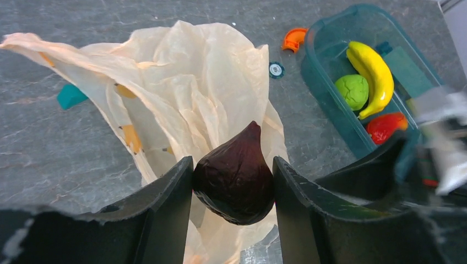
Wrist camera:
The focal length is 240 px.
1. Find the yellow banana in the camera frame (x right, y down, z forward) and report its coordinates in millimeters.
(280, -124, 479)
